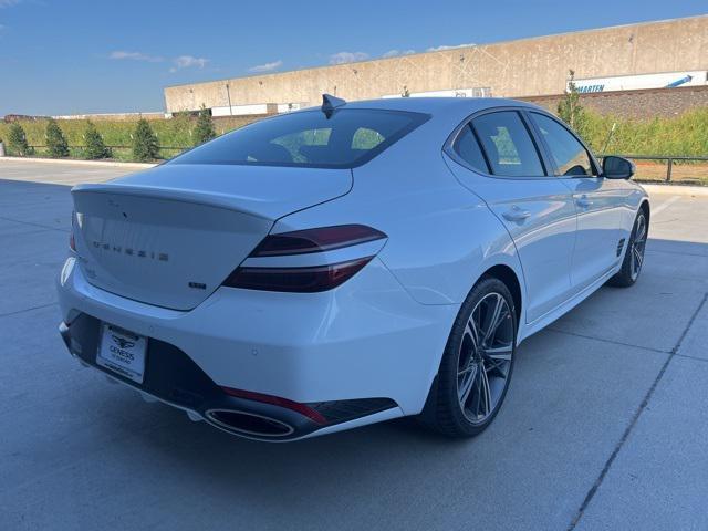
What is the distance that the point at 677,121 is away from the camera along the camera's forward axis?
63.6ft

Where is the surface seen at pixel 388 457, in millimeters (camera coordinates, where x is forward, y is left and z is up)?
(2592, -157, -867)

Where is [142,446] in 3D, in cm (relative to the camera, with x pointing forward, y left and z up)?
(269, 99, -85)

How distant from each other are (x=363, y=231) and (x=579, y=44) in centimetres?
4860

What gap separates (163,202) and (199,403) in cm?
74

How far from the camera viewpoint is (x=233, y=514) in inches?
87.5

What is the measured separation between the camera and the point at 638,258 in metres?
5.23

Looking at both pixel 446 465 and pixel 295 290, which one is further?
pixel 446 465

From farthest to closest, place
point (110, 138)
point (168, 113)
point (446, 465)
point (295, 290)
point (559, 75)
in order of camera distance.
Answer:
point (168, 113)
point (559, 75)
point (110, 138)
point (446, 465)
point (295, 290)

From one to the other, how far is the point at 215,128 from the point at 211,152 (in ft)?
85.9

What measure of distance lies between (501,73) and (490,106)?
4870 cm

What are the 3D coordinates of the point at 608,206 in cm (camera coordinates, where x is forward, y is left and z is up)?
(414, -184, 43)

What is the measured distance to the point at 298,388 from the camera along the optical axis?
191 centimetres

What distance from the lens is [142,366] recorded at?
222 centimetres

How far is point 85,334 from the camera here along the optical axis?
249 cm

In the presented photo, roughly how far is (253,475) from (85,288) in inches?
43.0

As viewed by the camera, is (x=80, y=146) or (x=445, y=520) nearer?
(x=445, y=520)

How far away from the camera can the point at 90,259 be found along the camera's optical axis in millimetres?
2512

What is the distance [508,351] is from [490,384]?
7.6 inches

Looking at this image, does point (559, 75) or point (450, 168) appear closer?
point (450, 168)

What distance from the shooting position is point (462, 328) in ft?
7.94

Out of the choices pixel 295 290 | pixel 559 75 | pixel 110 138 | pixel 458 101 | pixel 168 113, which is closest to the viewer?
pixel 295 290

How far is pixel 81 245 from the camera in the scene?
259 cm
